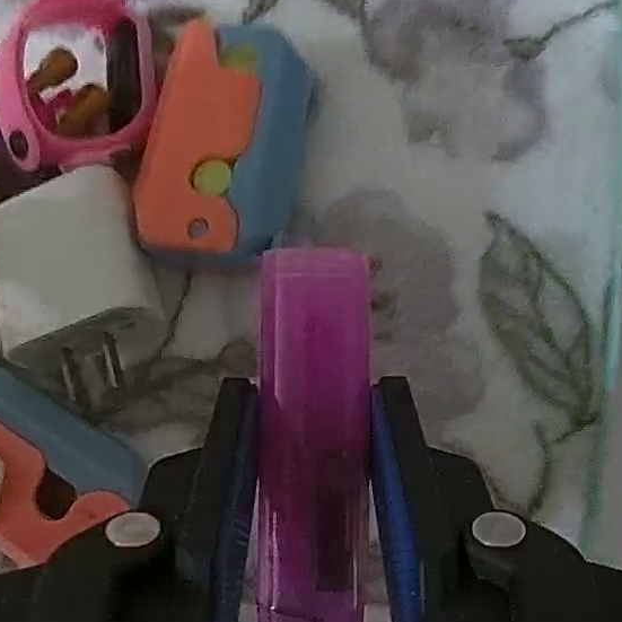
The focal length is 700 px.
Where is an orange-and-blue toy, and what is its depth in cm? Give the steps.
Position in the image: (226, 140)
Edges: (151, 130), (302, 162)
Apparent span = √((302 - 151)² + (162 - 130)²) = 154 px
Real span ≈ 4.2 cm
Distance from the camera = focal length × real span / apparent span = 700 × 4.2 / 154 = 19.1 cm
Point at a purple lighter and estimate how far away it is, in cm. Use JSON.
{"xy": [314, 294], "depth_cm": 12.1}
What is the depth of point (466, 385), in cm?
16.5
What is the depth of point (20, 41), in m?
0.175
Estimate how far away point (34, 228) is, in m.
0.173
